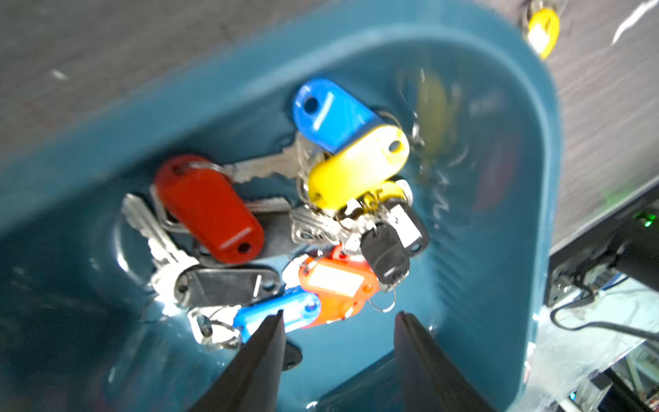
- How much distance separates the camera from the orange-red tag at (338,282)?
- Looks like 0.132 m.
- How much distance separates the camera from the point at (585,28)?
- Looks like 0.124 m.
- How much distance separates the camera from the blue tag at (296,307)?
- Looks like 0.132 m.
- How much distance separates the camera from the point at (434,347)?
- Looks like 0.073 m.
